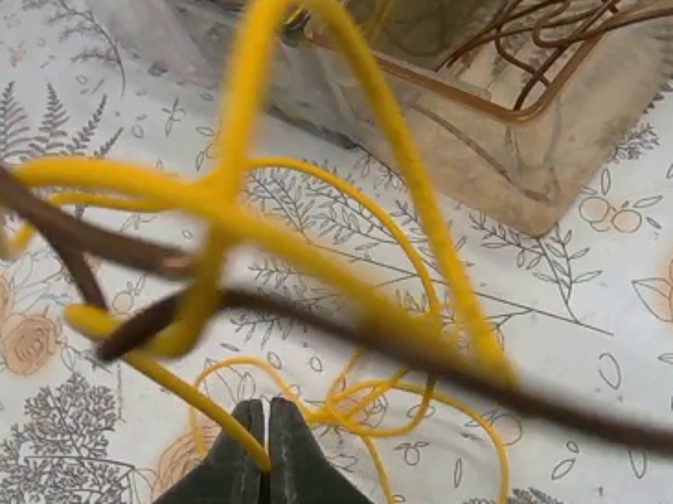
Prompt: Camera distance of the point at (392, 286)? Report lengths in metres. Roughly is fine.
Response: Roughly 0.25 metres from the viewpoint.

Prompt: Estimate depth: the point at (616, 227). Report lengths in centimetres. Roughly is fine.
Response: The depth is 23 centimetres.

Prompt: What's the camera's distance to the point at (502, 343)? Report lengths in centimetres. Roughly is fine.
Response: 22 centimetres.

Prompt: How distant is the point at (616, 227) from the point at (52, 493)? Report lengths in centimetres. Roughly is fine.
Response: Just about 21 centimetres.

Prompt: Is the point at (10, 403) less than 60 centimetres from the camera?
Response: Yes.

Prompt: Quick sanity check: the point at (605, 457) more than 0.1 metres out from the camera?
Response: Yes.

